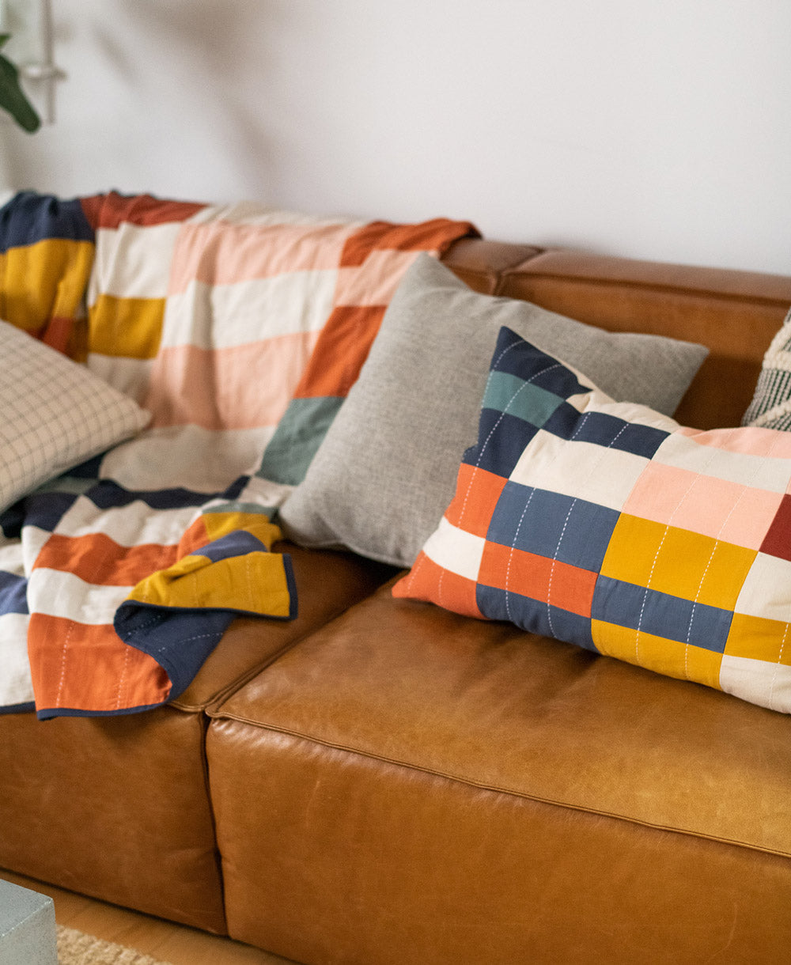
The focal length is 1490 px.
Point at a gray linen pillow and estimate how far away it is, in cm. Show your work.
Position in the image: (440, 408)
Endpoints: (281, 507), (695, 345)
Size in pixels = √((695 - 281)² + (507 - 345)²) = 445 px
Real size ≈ 52.0 cm
Distance = focal length · real size / size in pixels = 1490 · 52.0 / 445 = 174.1 cm
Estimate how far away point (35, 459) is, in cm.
186.3
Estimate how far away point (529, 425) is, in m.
1.56
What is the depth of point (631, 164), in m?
2.07
